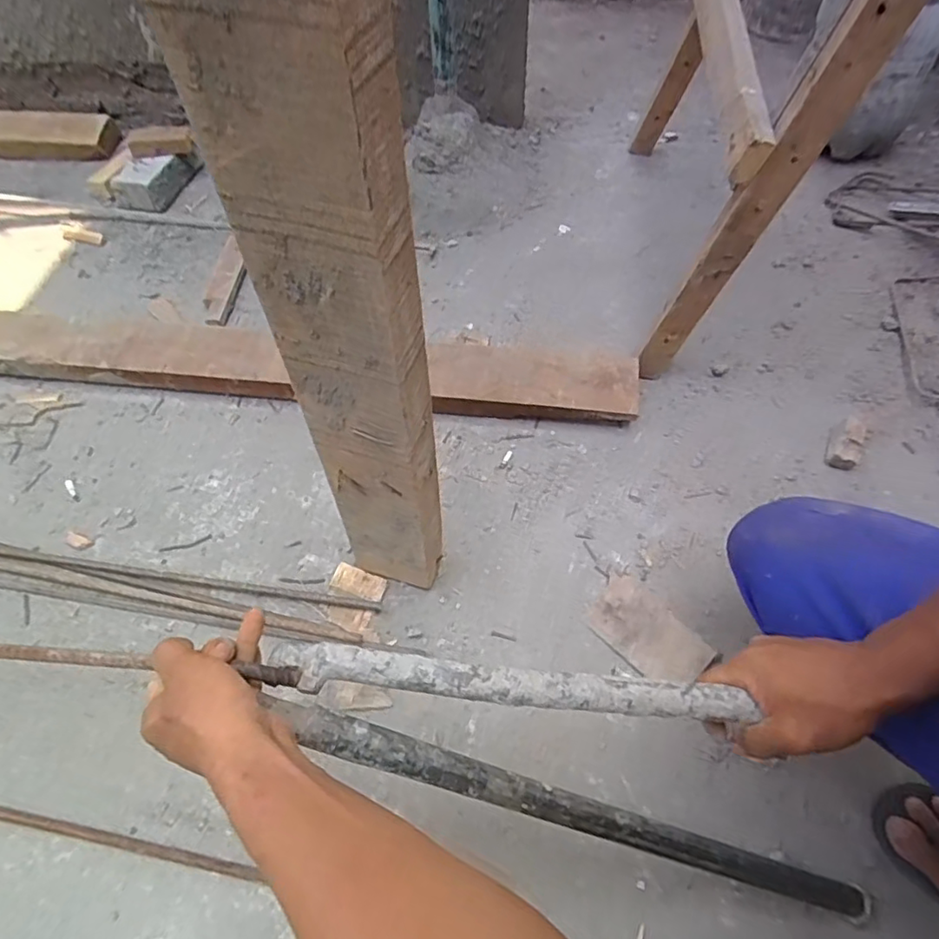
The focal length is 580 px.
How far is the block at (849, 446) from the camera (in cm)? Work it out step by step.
Endpoints: (854, 416), (839, 470)
Physical size ~ 8.3 cm
Size in pixels = sqrt((854 - 839)**2 + (470 - 416)**2) = 56 px
Depth = focal length * physical size / size in pixels = 580 * 8.3 / 56 = 86.0 cm
